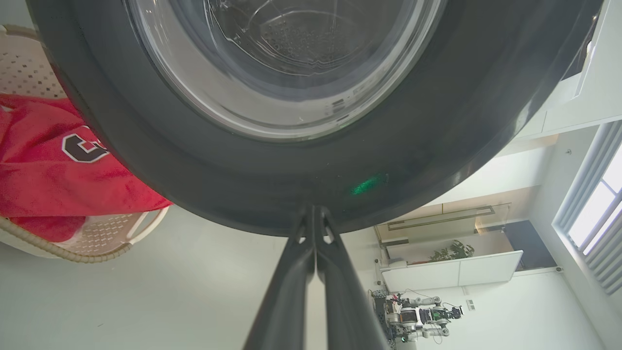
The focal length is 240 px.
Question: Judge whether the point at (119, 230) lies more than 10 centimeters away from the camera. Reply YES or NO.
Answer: YES

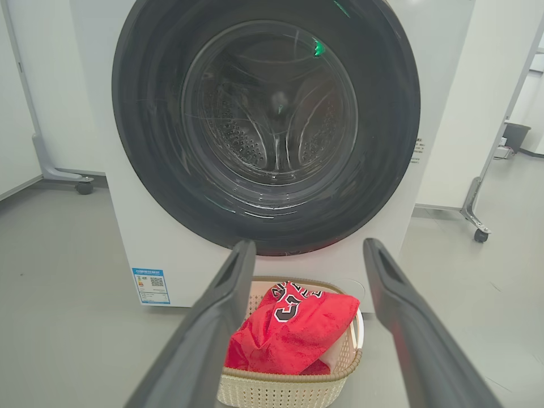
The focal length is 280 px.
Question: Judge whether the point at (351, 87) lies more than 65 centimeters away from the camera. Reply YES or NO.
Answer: NO

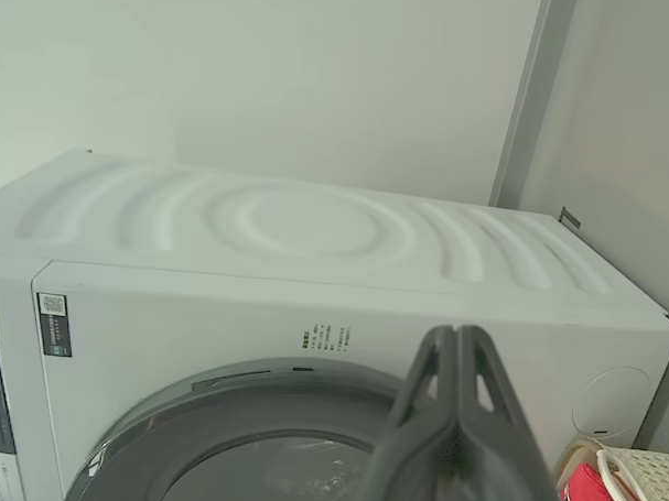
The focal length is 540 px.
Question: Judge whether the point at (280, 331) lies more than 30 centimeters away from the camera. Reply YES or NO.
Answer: YES

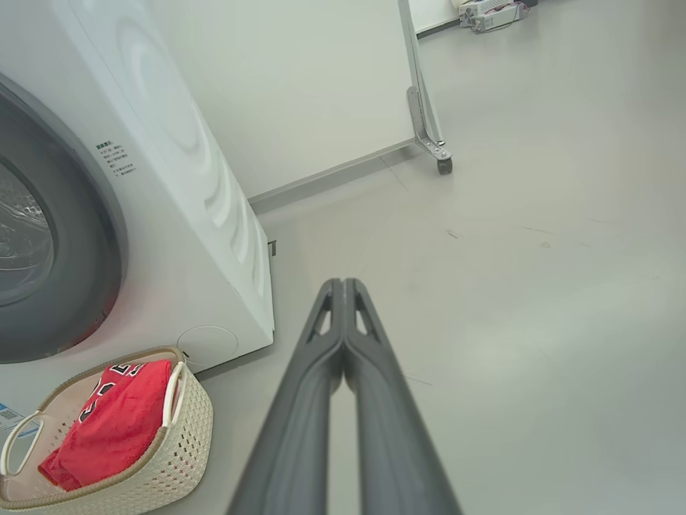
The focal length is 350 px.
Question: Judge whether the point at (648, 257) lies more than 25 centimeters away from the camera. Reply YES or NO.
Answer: YES

